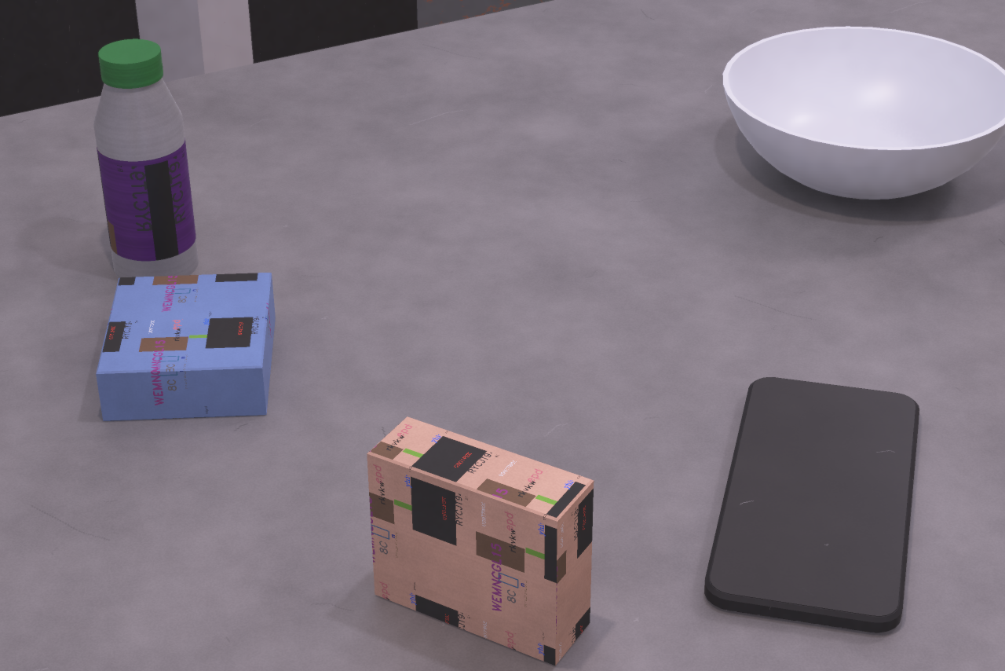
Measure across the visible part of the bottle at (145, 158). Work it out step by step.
Real size ≈ 4.3 cm
Opposite edges: (99, 164), (186, 153)
Size in the image = √((186 − 99)² + (164 − 153)²) = 88 px
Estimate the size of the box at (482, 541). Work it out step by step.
Real size ≈ 8.9 cm
Opposite edges: (370, 503), (590, 578)
Size in the image = √((590 − 370)² + (578 − 503)²) = 232 px
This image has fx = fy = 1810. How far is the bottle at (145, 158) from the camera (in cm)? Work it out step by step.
Depth = focal length × real size ÷ size in the image = 1810 × 4.3 ÷ 88 = 88.4 cm
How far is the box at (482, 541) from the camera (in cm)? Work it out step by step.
Depth = focal length × real size ÷ size in the image = 1810 × 8.9 ÷ 232 = 69.4 cm
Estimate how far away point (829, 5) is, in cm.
123.7
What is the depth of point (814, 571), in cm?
72.1
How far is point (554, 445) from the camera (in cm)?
80.7
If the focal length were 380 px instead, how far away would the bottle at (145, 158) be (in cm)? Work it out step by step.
Depth = focal length × real size ÷ size in the image = 380 × 4.3 ÷ 88 = 18.6 cm
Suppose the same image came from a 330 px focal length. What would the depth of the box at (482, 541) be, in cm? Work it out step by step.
Depth = focal length × real size ÷ size in the image = 330 × 8.9 ÷ 232 = 12.7 cm
